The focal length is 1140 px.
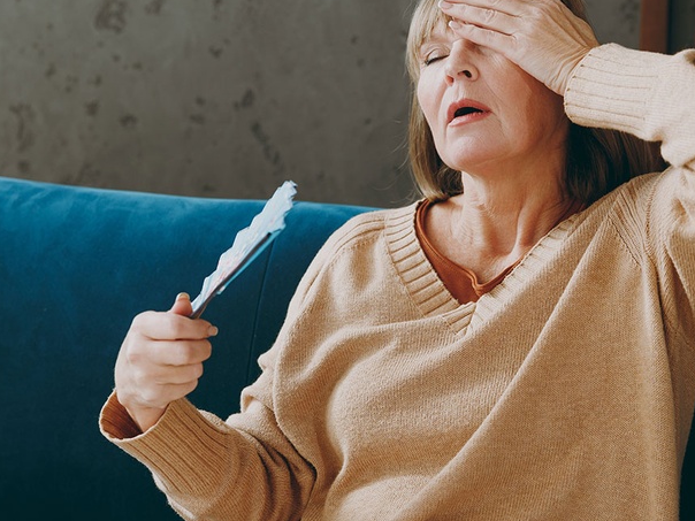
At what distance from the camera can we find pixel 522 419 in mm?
1266

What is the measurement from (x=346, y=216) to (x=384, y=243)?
10.4 inches

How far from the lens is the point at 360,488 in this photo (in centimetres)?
137

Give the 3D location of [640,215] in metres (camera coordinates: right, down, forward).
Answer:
(0.33, -0.05, 1.29)

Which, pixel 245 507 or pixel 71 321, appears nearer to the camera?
pixel 245 507

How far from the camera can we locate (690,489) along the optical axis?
1.46 metres

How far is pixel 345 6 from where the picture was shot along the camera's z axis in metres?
2.34

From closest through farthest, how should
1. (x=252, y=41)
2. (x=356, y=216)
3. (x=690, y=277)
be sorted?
(x=690, y=277), (x=356, y=216), (x=252, y=41)

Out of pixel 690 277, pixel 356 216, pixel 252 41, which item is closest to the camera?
pixel 690 277

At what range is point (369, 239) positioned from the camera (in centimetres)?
149

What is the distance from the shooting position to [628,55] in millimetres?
1218

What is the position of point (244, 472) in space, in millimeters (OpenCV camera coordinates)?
(-123, 253, 1365)

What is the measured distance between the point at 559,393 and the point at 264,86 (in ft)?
4.37

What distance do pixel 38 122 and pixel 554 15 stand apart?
5.12 ft

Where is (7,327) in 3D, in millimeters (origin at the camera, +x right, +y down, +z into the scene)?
(-546, 107, 1835)

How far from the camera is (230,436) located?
4.44 ft

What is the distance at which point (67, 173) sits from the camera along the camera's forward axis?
8.48 feet

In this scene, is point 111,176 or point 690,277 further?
point 111,176

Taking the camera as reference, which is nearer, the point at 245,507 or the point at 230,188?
the point at 245,507

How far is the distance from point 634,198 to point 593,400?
0.78 feet

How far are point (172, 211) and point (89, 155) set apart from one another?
2.67 ft

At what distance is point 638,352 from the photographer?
1.27m

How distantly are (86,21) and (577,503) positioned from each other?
65.7 inches
